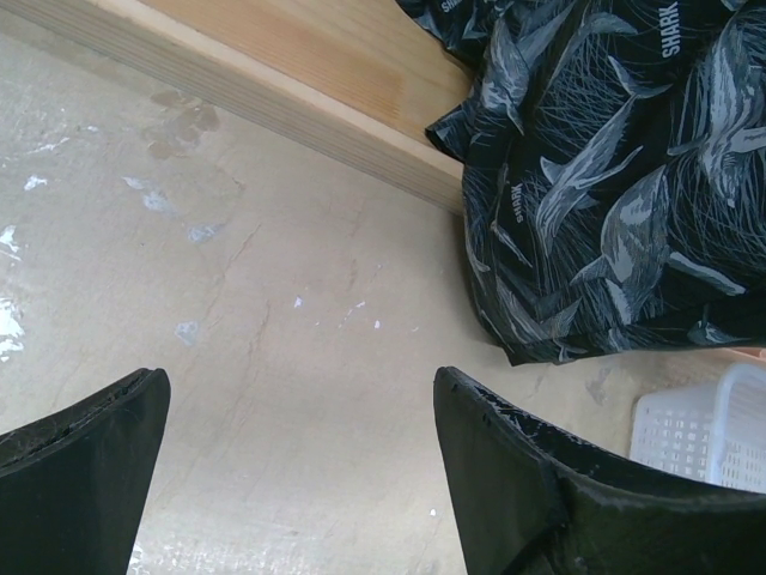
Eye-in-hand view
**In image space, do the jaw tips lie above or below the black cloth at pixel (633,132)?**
Below.

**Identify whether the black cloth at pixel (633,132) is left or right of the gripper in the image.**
Right.

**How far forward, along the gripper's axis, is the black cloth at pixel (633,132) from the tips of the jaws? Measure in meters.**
Around 0.164 m.

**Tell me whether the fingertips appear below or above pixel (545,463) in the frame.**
Above.

